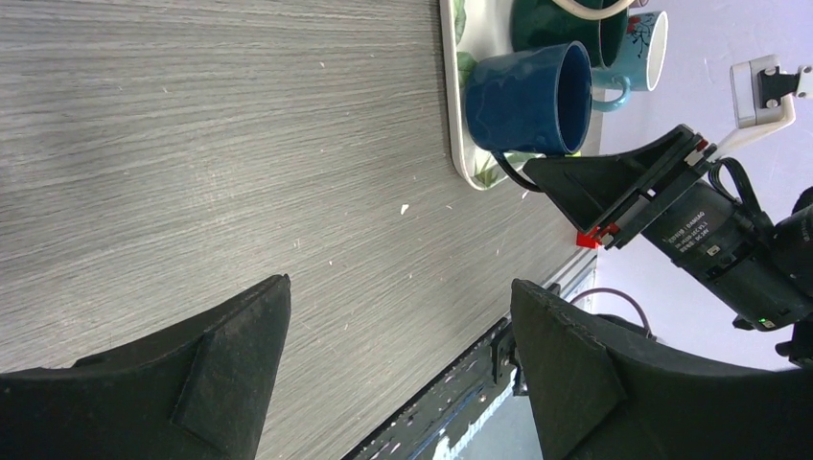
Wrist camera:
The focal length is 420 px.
How far are the tips of the gripper jaws from the blue mug @ column 526, row 93, in inches? Roughly is fine.
~9in
left or right for the dark green mug @ column 545, row 26
Right
How far ahead, along the approach direction, is the dark green mug @ column 545, row 26 from the gripper fingers, in inches? Roughly is fine.
~12in
What advance is still needed to bring the fingertips level with the leaf-printed tray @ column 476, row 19, in inches? Roughly is fine.
~11in
Which way should the end effector shift to line up with the leaf-printed tray, left or right?
Right
